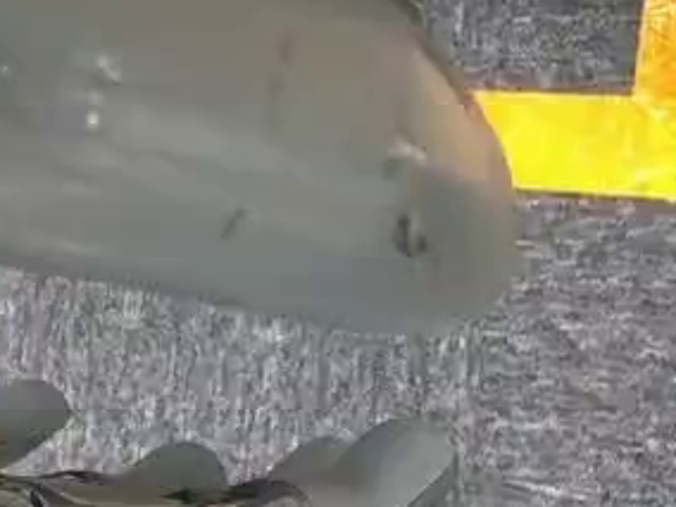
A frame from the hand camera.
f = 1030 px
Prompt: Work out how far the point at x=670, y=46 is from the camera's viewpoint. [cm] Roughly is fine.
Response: About 66 centimeters.

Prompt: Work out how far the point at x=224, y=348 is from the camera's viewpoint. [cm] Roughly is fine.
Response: About 72 centimeters.

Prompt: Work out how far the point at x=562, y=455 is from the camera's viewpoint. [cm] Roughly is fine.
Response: About 66 centimeters.

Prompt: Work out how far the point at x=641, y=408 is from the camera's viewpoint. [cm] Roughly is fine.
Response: About 66 centimeters.

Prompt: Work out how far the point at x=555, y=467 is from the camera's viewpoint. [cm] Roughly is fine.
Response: About 66 centimeters.

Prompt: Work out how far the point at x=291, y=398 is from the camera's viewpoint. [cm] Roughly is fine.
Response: About 71 centimeters.

